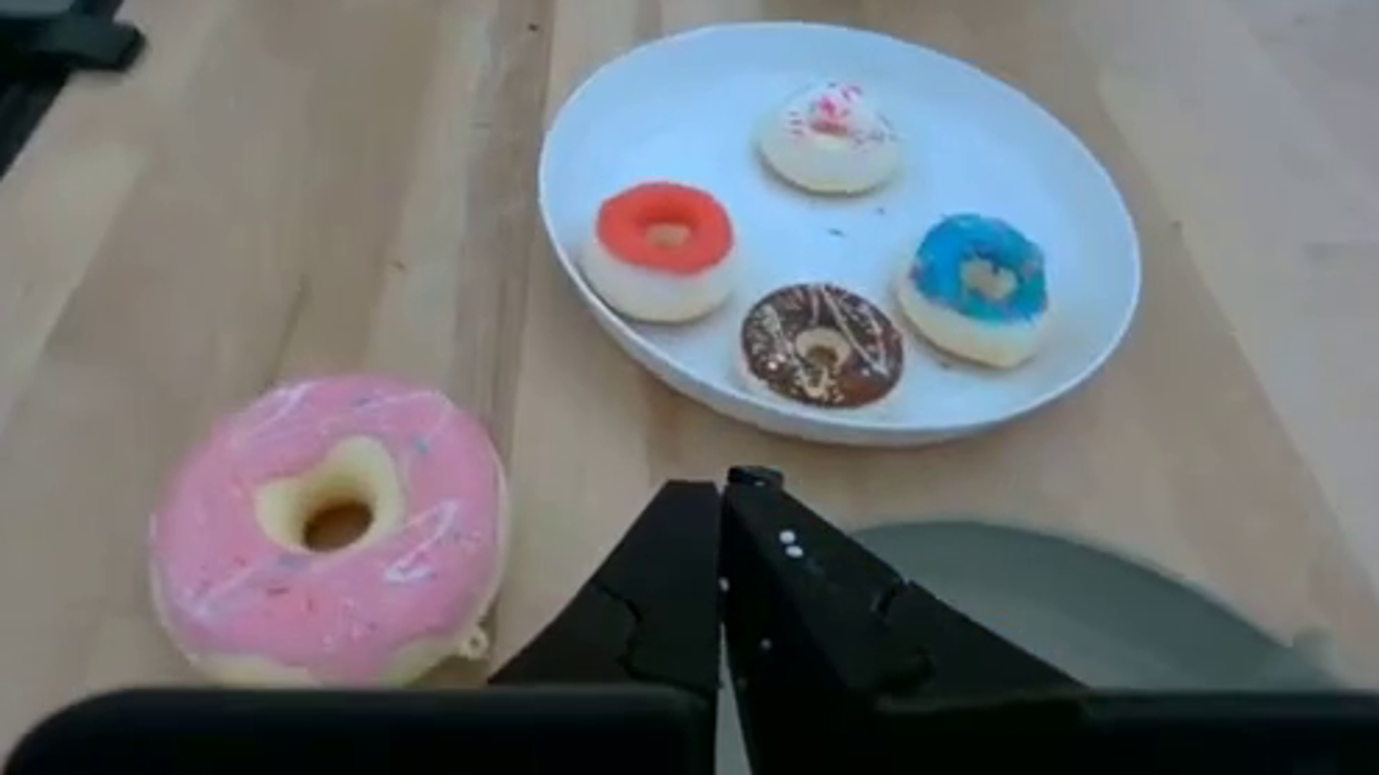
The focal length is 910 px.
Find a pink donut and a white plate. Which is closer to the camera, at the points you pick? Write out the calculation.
Pink donut: pixel (327, 525), depth ≈ 21.6 cm
White plate: pixel (1046, 149), depth ≈ 31.9 cm
Compare the depths: 21.6 < 31.9
Answer: pink donut
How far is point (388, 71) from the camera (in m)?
0.358
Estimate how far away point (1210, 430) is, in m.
0.267
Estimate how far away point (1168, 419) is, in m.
0.268
